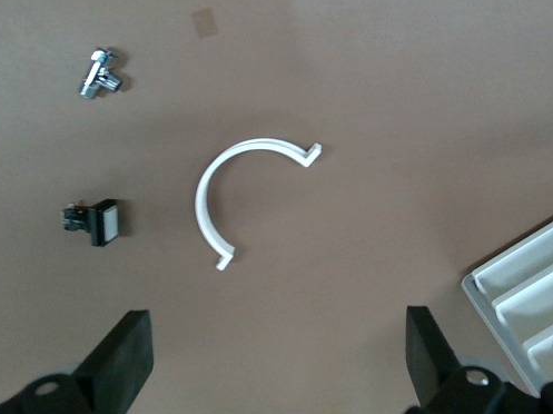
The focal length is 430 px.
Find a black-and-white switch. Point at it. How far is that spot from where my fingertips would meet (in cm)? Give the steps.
Where the fingertips would meet: at (281, 317), depth ≈ 16.4 cm
Black-and-white switch: at (92, 222), depth ≈ 50.3 cm
Ahead = object depth − fingertip depth = 50.3 − 16.4 = 33.9 cm
Right of the fingertips ≈ -24.3 cm
Down from the fingertips ≈ 1.8 cm
Straight-line distance = √(ahead² + right² + down²) = √(33.9² + (-24.3)² + 1.8²) = 41.7 cm
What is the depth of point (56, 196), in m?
0.524
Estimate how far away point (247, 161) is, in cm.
52.3
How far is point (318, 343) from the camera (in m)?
0.590
